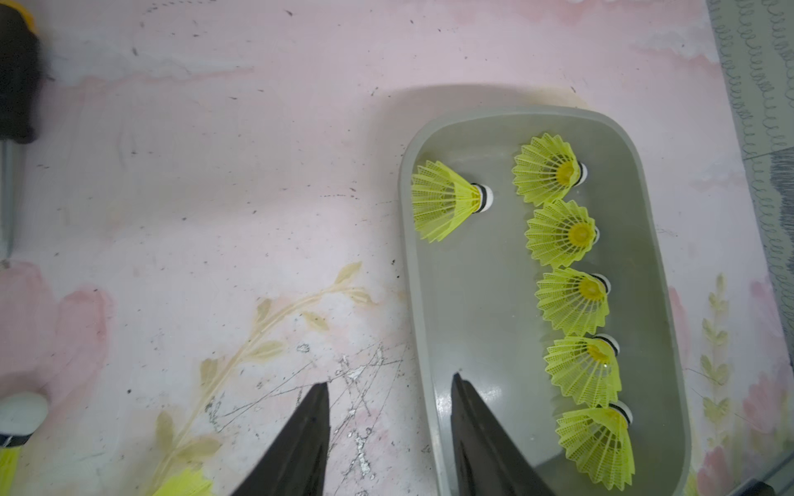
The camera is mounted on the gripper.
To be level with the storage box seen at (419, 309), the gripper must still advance 0.10 m.
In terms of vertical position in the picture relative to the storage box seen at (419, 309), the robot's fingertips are further down.
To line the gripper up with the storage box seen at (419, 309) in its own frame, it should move 0.02 m right and 0.04 m down.
